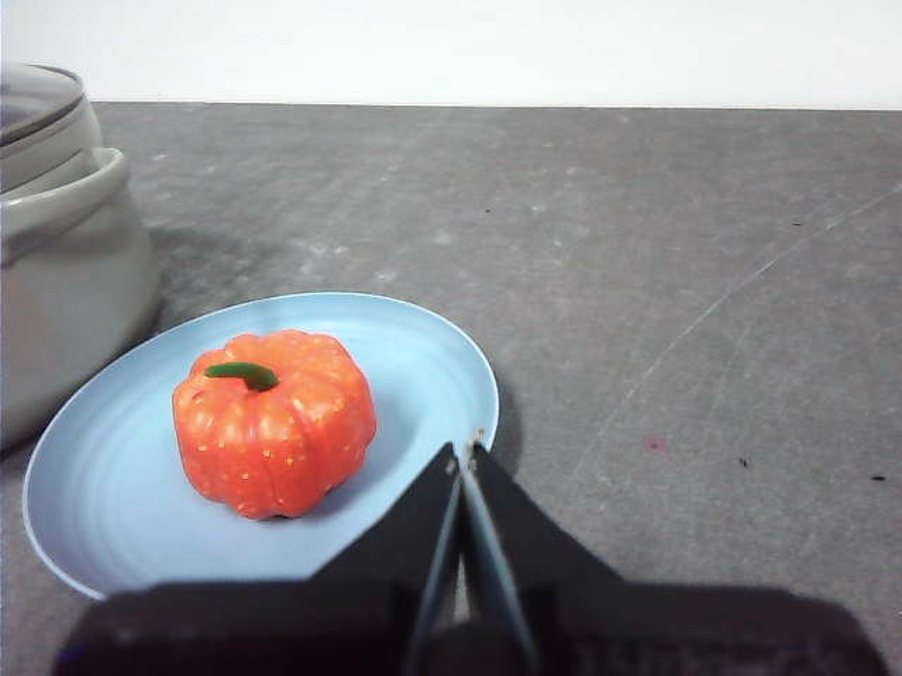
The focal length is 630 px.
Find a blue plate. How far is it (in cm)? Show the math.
Location: (117, 521)
Edges: (29, 463), (496, 417)
Apparent size = √((496 − 29)² + (463 − 417)²) = 469 px
True size ≈ 19.5 cm
Depth = focal length × true size / apparent size = 630 × 19.5 / 469 = 26.2 cm
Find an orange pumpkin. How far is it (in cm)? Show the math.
Location: (274, 411)
Edges: (177, 435), (373, 413)
Apparent size = √((373 − 177)² + (435 − 413)²) = 197 px
True size ≈ 7.5 cm
Depth = focal length × true size / apparent size = 630 × 7.5 / 197 = 24.0 cm
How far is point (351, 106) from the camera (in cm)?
77.4
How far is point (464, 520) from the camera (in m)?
0.110
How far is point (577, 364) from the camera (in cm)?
33.7
